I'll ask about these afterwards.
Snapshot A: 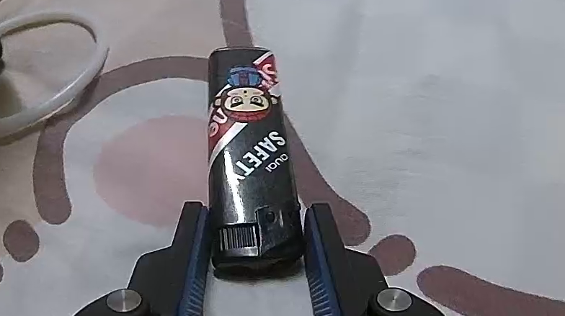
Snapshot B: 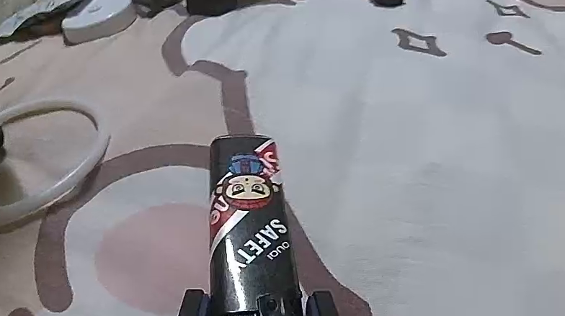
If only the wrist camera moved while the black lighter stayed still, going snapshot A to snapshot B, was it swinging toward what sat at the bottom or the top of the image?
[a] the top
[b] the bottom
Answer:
a
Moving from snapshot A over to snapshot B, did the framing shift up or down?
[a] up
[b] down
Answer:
a
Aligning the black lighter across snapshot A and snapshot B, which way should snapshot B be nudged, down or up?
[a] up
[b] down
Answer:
a
